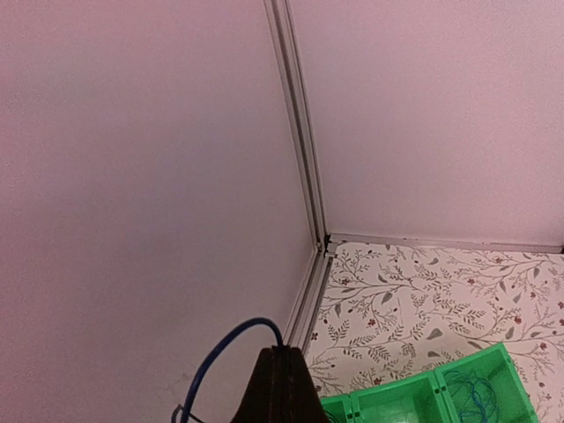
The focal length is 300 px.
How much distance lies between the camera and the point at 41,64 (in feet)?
0.42

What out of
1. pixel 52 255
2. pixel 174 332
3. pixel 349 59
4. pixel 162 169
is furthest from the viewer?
pixel 349 59

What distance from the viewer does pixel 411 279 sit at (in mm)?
546

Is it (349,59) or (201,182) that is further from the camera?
(349,59)

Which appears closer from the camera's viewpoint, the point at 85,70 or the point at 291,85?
the point at 85,70

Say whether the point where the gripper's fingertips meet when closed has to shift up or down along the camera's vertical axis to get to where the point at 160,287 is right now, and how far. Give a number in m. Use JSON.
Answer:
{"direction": "down", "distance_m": 0.021}

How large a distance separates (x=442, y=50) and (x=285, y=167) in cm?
33.3

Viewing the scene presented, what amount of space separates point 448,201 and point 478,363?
32.6cm

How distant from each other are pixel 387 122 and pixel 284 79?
7.66 inches

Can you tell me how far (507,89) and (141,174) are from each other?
1.750 ft

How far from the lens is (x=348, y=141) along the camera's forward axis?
542 millimetres

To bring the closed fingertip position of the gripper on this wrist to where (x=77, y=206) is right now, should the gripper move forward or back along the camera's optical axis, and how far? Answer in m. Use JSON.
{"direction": "forward", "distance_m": 0.076}

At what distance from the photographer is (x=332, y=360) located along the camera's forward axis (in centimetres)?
45.8

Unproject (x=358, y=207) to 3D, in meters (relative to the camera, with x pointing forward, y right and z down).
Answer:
(0.637, 0.172, 0.000)

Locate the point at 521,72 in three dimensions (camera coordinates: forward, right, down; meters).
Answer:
(0.341, 0.390, -0.217)

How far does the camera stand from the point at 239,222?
38.0cm

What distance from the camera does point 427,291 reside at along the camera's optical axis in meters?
0.52

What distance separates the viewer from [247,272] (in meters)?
0.41

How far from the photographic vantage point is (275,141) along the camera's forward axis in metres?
0.47

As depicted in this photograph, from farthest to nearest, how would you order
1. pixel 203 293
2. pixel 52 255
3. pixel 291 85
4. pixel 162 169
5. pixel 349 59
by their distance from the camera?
pixel 291 85 → pixel 349 59 → pixel 203 293 → pixel 162 169 → pixel 52 255

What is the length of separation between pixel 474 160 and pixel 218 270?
480 mm

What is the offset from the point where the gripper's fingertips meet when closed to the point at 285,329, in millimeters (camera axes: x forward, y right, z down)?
(454, 11, 183)

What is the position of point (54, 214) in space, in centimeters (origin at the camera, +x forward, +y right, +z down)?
(15.3, -14.2, 0.5)

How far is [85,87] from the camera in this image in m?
0.16

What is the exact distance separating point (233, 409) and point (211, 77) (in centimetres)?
44.9

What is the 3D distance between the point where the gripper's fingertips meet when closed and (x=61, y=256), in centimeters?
15.7
